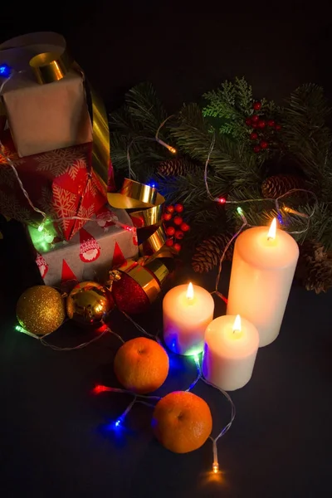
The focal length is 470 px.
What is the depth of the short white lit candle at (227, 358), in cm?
79.4
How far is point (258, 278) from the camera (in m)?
0.81
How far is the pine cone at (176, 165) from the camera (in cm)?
106.5
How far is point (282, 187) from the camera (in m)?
1.00
